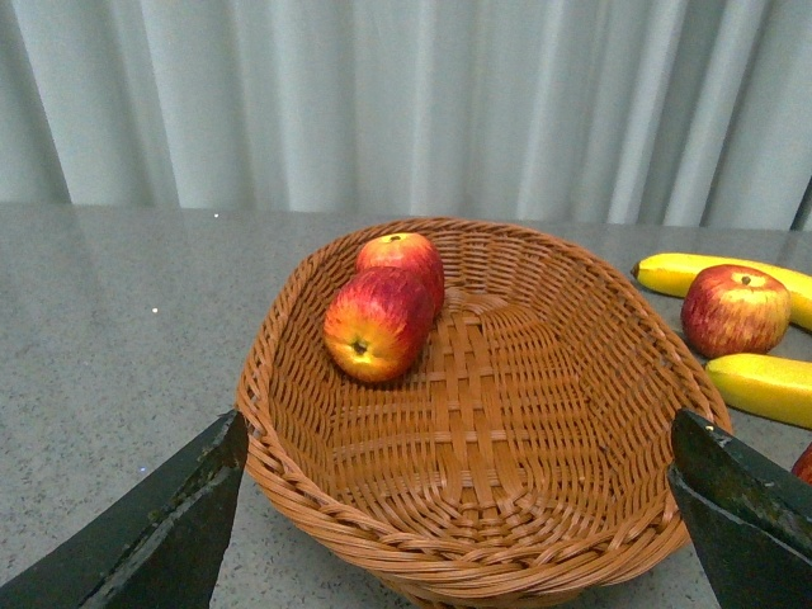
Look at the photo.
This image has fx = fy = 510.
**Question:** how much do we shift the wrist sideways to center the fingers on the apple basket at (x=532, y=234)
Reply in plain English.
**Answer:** That's 3.8 inches right.

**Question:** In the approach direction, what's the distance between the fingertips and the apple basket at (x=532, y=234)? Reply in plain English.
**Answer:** 12.7 inches or so.

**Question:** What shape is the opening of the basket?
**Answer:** Roughly oval

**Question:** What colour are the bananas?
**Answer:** Yellow

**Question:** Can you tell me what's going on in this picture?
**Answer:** A wicker basket holding two apples sits on a speckled grey surface between two dark gripper fingers, with more fruit lying to the right and a pale curtain behind.

